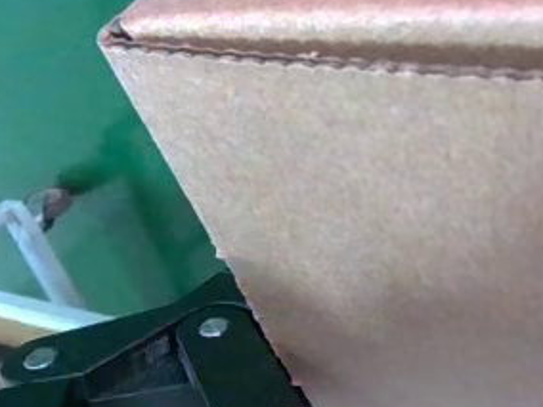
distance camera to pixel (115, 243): 2.11 m
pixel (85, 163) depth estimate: 1.97 m
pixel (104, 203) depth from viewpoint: 2.03 m
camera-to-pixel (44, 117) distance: 1.94 m
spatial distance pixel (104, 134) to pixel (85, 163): 0.14 m
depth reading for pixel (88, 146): 1.92 m
